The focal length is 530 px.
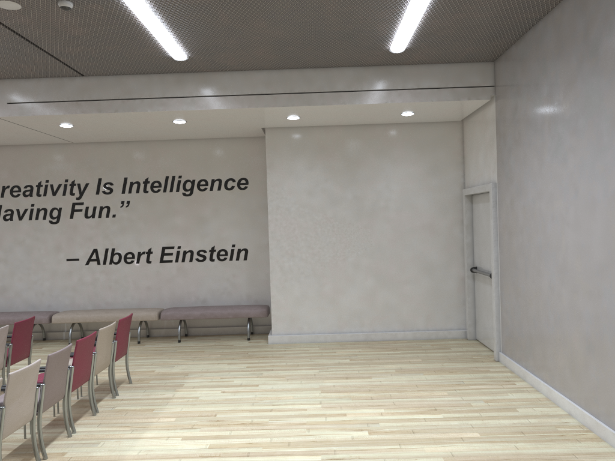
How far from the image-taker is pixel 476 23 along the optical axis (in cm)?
564

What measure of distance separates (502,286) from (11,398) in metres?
5.68

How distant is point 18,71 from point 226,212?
12.8 feet

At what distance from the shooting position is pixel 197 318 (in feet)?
29.4

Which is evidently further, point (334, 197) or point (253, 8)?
point (334, 197)

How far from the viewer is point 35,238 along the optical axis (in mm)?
9568

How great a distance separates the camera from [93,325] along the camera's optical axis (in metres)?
9.58

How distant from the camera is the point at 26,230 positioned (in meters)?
9.57

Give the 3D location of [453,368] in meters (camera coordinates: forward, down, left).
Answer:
(6.88, 1.78, -1.88)

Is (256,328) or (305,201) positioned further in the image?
(256,328)

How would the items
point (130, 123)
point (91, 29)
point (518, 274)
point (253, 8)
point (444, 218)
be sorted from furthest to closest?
1. point (444, 218)
2. point (130, 123)
3. point (518, 274)
4. point (91, 29)
5. point (253, 8)

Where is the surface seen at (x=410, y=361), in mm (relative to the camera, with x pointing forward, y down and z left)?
(7297, 1791, -1411)

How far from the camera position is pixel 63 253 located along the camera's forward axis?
957 cm

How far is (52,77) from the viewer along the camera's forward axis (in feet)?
23.4

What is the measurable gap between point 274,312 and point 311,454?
4285mm

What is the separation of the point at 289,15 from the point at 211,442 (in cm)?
412

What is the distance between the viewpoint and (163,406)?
581cm

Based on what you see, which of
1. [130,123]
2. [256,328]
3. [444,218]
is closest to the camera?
[130,123]

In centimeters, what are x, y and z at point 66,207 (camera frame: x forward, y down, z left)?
(956, -41, 433)

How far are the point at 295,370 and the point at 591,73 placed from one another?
4813mm

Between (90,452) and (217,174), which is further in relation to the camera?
(217,174)

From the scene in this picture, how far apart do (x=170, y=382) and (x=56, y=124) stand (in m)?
4.12

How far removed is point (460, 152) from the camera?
8.60 metres
